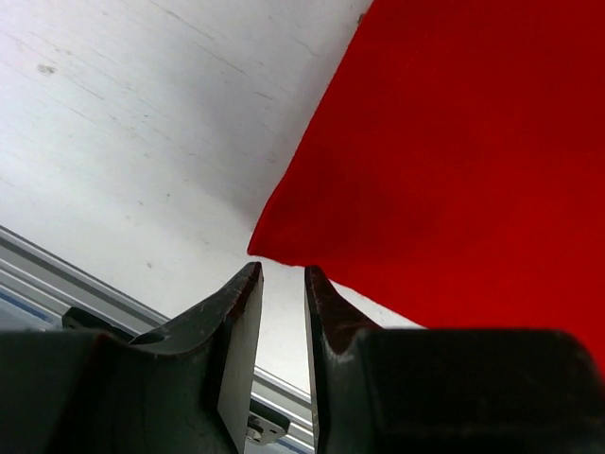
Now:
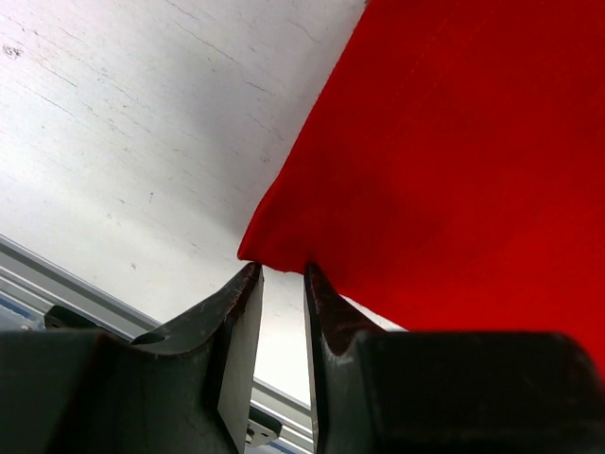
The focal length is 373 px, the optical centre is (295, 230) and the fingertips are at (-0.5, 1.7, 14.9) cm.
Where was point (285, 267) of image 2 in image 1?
[292, 261]
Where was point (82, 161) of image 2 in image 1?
[105, 166]
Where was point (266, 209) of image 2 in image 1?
[273, 207]
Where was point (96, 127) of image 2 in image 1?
[119, 135]
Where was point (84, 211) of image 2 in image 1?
[104, 213]
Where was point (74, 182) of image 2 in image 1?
[96, 186]
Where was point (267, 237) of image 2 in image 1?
[274, 234]
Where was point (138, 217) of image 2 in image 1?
[155, 217]
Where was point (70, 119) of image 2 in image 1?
[95, 129]
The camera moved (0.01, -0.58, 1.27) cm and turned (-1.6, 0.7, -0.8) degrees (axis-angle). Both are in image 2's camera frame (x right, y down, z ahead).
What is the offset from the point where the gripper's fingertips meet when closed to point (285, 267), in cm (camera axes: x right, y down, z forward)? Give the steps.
Match in image 1: (292, 261)
Lens distortion: small
Corrected for the turn = (292, 261) rotated by (1.6, -0.7, 0.8) degrees = (287, 250)
Disparity in y = 250 - 267 = -17 px
Pixels from centre = 250 - 230 = 20 px
Depth = (focal length * move down - pixels from centre * move ahead) / disparity = (373 * (-0.58) - 20 * 1.27) / (-17) = (-216.34 - 25.4) / (-17) = -241.74 / (-17) = 14.2 cm
Right of the camera = (x - centre x) * depth / focal length = (285 - 295) * 14.2 / 373 = -0.4 cm
Down from the camera = (y - centre y) * depth / focal length = (267 - 230) * 14.2 / 373 = 1.4 cm
From the fingertips = (right, down, depth) - fingertips = (-0.4, 1.4, 14.2) - (-0.5, 1.7, 14.9) = (0.1, -0.3, -0.7) cm
Between the fingers? yes
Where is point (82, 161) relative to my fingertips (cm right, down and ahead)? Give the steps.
Match in image 1: (105, 166)
Lens distortion: small
Corrected for the turn = (105, 166) rotated by (1.6, -0.7, 0.8) degrees = (99, 152)
Disparity in x = 99 - 82 = 17 px
Pixels from centre = 99 - 295 = -196 px
Depth = (focal length * move right - pixels from centre * move ahead) / disparity = (373 * 0.01 - (-196) * 1.27) / 17 = (3.73 - (-248.92)) / 17 = 252.65 / 17 = 14.9 cm
Right of the camera = (x - centre x) * depth / focal length = (82 - 295) * 14.9 / 373 = -8.5 cm
Down from the camera = (y - centre y) * depth / focal length = (161 - 230) * 14.9 / 373 = -2.8 cm
From the fingertips = (right, down, depth) - fingertips = (-8.5, -2.8, 14.9) - (-0.5, 1.7, 14.9) = (-8.0, -4.5, 0.0) cm
Between the fingers? no
